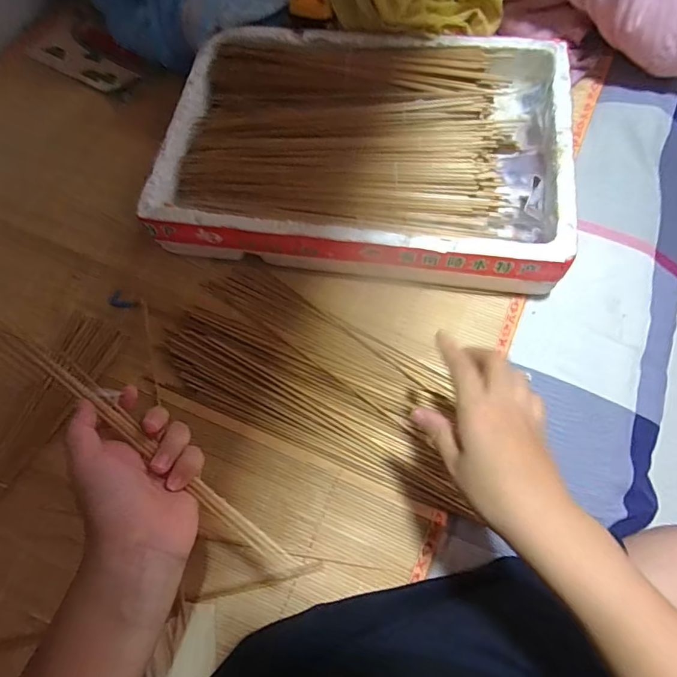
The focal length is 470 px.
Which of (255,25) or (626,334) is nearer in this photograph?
(626,334)

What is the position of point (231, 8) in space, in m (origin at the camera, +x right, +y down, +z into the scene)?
(-0.144, -0.447, 0.632)

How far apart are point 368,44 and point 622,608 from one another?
667mm

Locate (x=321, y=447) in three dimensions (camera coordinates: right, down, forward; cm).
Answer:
(-1.8, 11.3, 48.3)

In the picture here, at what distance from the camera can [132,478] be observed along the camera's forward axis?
0.292 meters

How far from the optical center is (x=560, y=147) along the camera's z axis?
0.523m

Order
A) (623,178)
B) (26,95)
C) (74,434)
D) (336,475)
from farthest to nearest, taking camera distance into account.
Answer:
(26,95), (623,178), (336,475), (74,434)

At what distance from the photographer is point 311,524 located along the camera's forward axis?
46.6 cm

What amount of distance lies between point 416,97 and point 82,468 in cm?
53.6

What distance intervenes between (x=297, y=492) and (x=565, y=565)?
0.269 meters

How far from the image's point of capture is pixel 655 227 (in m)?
0.578

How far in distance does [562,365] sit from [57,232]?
2.089ft

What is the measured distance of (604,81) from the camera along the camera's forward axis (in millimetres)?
647

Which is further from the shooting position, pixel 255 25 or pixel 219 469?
pixel 255 25

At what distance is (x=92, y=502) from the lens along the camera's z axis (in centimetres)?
27.4

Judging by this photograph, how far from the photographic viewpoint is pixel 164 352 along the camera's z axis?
51.9 cm

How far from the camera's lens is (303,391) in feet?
1.644

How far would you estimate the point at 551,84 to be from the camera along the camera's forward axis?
57.1 cm

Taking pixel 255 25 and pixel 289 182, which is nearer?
pixel 289 182

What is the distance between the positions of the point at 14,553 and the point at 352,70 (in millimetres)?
660

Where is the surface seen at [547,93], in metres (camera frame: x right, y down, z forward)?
(0.258, -0.301, 0.575)

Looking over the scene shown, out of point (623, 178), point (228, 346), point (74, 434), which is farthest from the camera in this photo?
point (623, 178)

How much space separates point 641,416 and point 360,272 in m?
0.353
